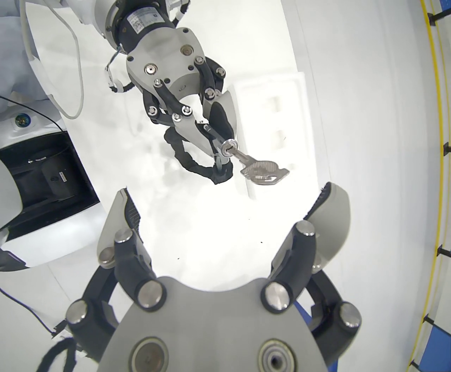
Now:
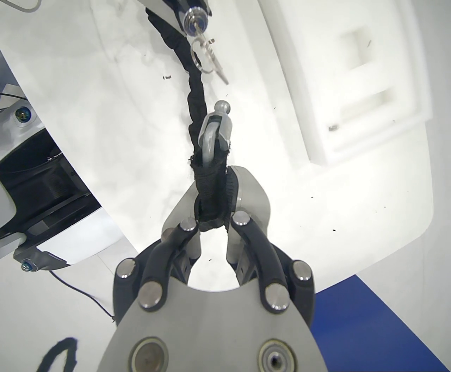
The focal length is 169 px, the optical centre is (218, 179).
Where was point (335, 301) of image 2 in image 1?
hidden
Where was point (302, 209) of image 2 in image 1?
[243, 225]
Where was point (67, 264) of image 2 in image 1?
[26, 266]
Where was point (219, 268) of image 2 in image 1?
[183, 265]
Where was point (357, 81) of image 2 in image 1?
[277, 156]
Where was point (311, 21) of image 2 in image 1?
[256, 123]
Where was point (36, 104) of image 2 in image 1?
[71, 133]
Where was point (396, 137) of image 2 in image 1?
[301, 187]
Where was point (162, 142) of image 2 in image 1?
[160, 173]
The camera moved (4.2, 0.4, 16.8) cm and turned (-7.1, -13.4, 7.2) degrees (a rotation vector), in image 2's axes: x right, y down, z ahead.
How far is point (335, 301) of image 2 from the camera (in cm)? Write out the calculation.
Match in image 1: hidden, so can't triangulate
Depth ≈ 37.9 cm
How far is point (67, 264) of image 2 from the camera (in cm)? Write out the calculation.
Match in image 1: (26, 266)
Lens distortion: too large to triangulate
Depth ≈ 64.4 cm
